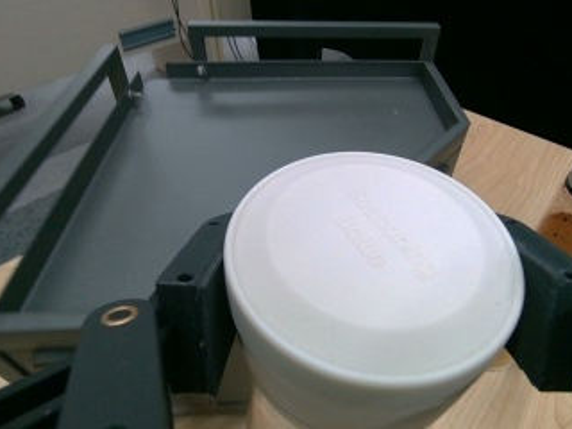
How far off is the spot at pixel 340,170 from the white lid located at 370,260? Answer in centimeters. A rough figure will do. 2
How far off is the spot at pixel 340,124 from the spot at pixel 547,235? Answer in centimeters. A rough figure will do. 24
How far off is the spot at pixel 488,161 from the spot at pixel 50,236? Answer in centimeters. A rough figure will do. 51
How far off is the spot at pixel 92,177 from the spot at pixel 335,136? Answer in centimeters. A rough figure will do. 20
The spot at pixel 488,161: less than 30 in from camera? Yep.
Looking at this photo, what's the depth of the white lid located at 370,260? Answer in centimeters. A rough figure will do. 6
